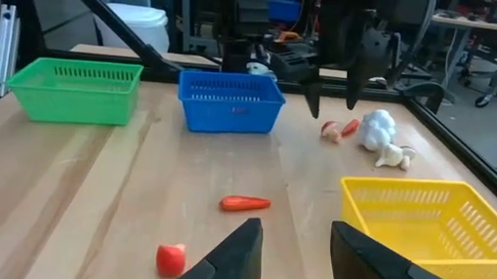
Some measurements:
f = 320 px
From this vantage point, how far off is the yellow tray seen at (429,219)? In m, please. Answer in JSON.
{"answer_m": 0.360}
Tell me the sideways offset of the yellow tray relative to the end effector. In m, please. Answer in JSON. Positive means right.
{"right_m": 0.172}
